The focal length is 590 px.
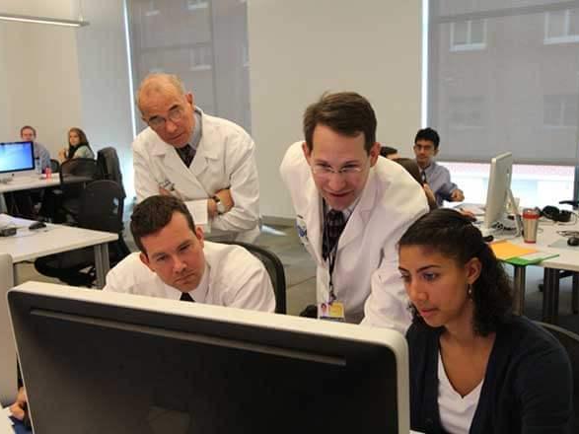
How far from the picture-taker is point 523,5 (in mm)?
4983

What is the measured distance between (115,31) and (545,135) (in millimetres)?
5783

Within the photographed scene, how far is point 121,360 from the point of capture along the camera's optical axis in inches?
24.9

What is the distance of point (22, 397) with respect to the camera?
4.26 ft

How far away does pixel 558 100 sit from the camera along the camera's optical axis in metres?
4.96

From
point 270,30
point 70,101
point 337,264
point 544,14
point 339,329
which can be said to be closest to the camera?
point 339,329

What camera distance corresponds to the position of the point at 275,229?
6.65 meters

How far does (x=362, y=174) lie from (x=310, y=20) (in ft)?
16.7

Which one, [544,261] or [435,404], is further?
[544,261]

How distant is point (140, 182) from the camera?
7.94 feet

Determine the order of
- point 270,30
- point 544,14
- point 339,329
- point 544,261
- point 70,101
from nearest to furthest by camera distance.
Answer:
point 339,329 < point 544,261 < point 544,14 < point 270,30 < point 70,101

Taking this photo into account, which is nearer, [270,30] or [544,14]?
[544,14]

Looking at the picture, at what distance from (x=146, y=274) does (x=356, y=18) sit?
481 cm

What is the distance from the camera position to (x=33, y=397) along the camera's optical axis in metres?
0.74

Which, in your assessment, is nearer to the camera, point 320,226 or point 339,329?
point 339,329

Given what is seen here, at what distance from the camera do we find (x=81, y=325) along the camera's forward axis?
0.66 meters

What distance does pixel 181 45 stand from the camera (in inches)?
297

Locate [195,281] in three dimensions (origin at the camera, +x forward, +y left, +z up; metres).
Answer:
(1.56, 0.25, -0.17)

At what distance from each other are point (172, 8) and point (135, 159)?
18.8 ft

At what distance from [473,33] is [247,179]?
372 cm

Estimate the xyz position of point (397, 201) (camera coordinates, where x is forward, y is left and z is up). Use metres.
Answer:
(1.62, -0.29, 0.04)

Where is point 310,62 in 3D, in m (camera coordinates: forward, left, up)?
(6.23, -0.22, 1.62)

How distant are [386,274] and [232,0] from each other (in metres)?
6.01
